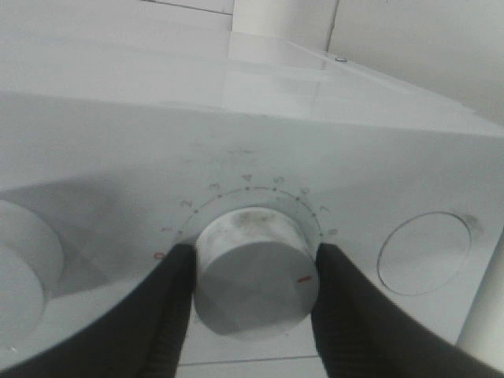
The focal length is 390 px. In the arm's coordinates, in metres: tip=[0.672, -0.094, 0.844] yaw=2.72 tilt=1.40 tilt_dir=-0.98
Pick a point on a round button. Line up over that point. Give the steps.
Round button: pixel (425, 253)
Going straight down, the gripper lands at: (389, 275)
Error right in the image ~ 0.002 m
Error up in the image ~ 0.008 m
Image right, in the arm's axes = (cos(yaw), sin(yaw)) = (cos(2.72), sin(2.72)) = (-0.912, 0.409)
Image up, in the arm's axes = (-sin(yaw), cos(yaw)) = (-0.409, -0.912)
Move = error right * image right + error up * image up = 0.002 * (-0.912, 0.409) + 0.008 * (-0.409, -0.912) = (-0.005, -0.006) m
Goal = tip + move = (0.672, -0.094) + (-0.005, -0.006) = (0.667, -0.100) m
Length of the move = sqrt((-0.005)**2 + (-0.006)**2) = 0.008 m
Lined up already (within 0.02 m)? 0.008 < 0.02, so yes
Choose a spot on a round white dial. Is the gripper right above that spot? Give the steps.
Round white dial: pixel (253, 279)
Going straight down, the gripper lands at: (389, 275)
Error right in the image ~ 0.016 m (measured in the arm's xy plane; from this camera angle, the point appears left of the landing spot)
Error up in the image ~ 0.001 m
Image right, in the arm's axes = (cos(yaw), sin(yaw)) = (cos(2.72), sin(2.72)) = (-0.912, 0.409)
Image up, in the arm's axes = (-sin(yaw), cos(yaw)) = (-0.409, -0.912)
Move = error right * image right + error up * image up = 0.016 * (-0.912, 0.409) + 0.001 * (-0.409, -0.912) = (-0.015, 0.006) m
Goal = tip + move = (0.672, -0.094) + (-0.015, 0.006) = (0.657, -0.088) m
Length of the move = sqrt((-0.015)**2 + 0.006**2) = 0.016 m
Lined up (within 0.02 m)? 0.016 < 0.02, so yes
